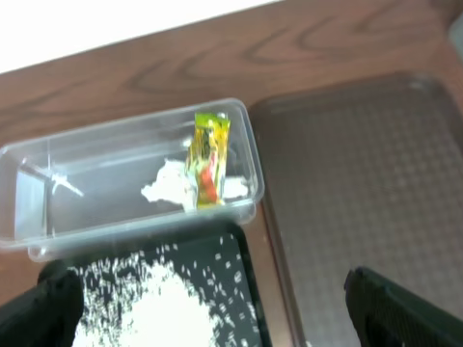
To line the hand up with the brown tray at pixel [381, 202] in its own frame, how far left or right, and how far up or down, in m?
right by 0.230 m, down by 0.149 m
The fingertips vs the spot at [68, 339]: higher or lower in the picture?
higher
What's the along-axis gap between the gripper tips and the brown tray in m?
approx. 0.293 m
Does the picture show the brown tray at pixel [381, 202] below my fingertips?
no
